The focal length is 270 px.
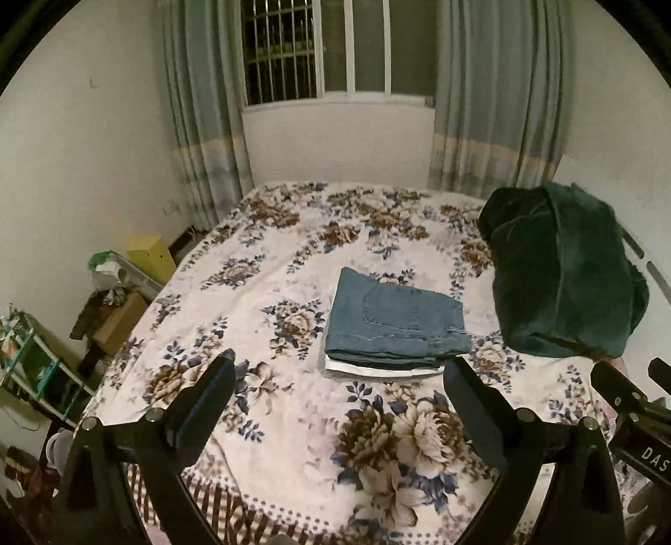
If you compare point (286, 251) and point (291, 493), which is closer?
point (291, 493)

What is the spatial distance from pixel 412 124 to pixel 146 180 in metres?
1.894

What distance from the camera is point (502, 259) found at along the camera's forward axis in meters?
0.810

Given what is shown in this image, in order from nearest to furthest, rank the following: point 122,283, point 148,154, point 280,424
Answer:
1. point 280,424
2. point 122,283
3. point 148,154

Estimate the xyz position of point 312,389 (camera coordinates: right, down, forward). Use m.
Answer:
(-0.056, 0.285, 0.605)

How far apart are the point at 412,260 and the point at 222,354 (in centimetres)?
73.1

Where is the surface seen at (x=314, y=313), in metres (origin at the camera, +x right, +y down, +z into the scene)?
(-0.062, 0.123, 0.793)

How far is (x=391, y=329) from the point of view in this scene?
1.761 ft

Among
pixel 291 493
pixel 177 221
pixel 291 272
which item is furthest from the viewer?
pixel 177 221

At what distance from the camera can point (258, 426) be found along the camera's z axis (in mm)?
523

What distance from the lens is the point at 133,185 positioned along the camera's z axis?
4.606 feet

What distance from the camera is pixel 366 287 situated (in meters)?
0.639

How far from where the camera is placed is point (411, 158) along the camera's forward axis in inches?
61.81

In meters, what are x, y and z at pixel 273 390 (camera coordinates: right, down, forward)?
(-0.154, 0.290, 0.599)

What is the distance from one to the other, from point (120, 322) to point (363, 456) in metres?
1.417

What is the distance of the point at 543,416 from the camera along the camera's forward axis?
0.473 meters

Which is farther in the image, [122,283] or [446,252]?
[122,283]

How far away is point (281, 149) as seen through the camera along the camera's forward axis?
5.690ft

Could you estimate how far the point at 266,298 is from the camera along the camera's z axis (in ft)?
2.762

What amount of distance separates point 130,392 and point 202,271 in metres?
0.554

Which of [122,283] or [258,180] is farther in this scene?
[258,180]

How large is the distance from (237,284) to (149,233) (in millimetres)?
1357

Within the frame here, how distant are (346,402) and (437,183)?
1466mm
